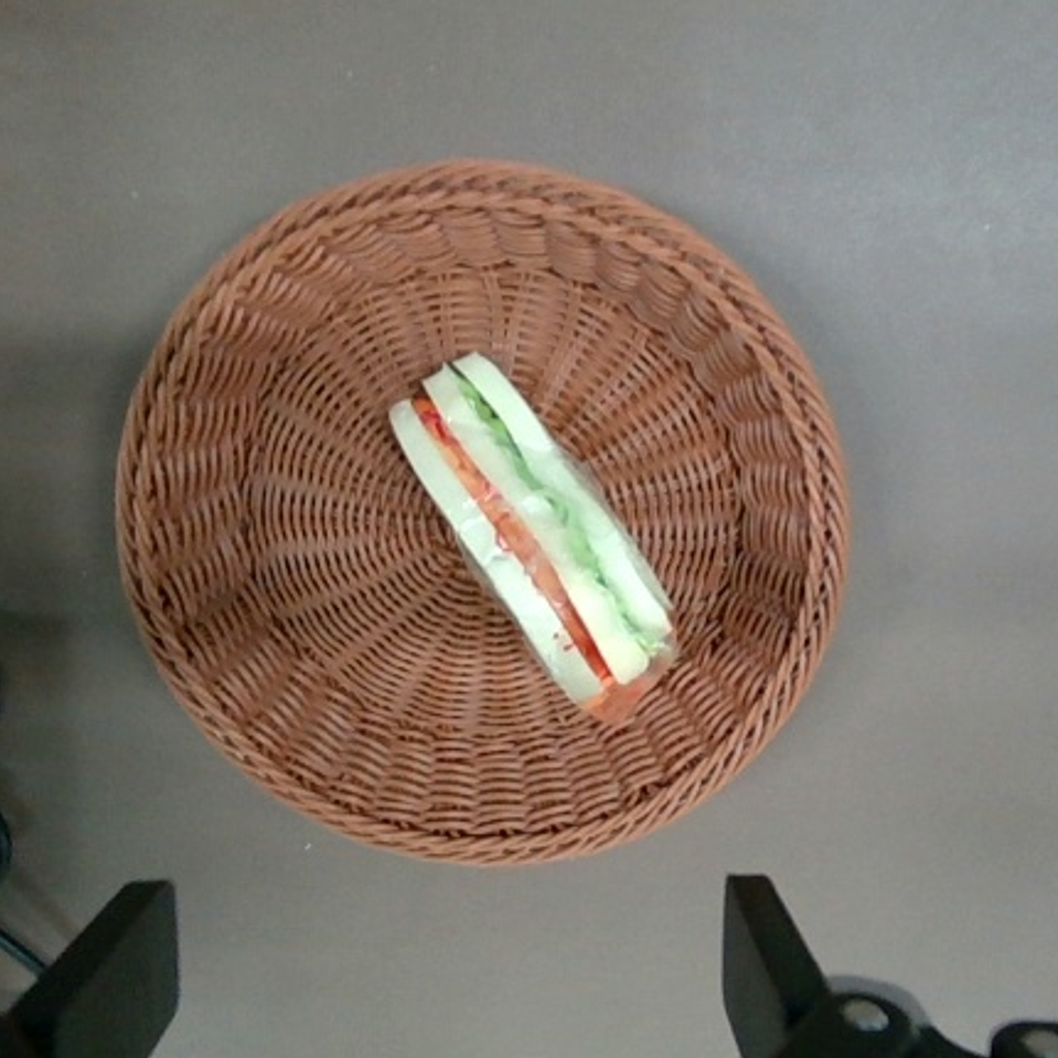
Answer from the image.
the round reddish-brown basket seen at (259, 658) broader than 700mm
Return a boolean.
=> False
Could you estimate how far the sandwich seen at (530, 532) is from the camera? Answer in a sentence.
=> I'd say 344mm.
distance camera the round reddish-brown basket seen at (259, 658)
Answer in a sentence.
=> It's about 425mm away.
